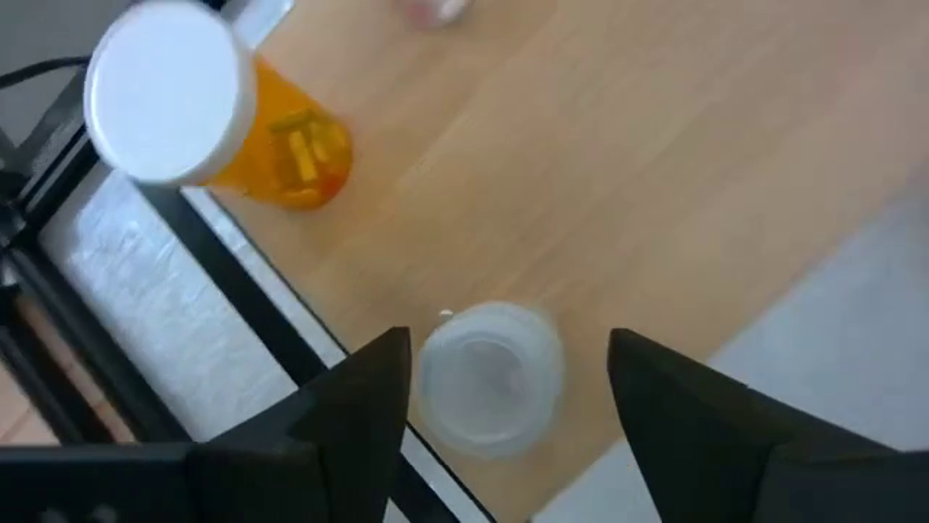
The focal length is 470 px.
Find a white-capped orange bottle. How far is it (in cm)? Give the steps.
Position in the image: (201, 121)
Opposite edges: (208, 183), (233, 32)
Size in the image = √((233 - 208)² + (183 - 32)²) = 153 px
Actual size ≈ 3.7 cm
Depth = focal length · actual size / size in the image = 470 · 3.7 / 153 = 11.4 cm
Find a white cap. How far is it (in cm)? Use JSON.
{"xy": [169, 84], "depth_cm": 11.5}
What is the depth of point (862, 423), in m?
0.268
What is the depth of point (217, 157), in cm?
11.4
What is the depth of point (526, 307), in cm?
16.4
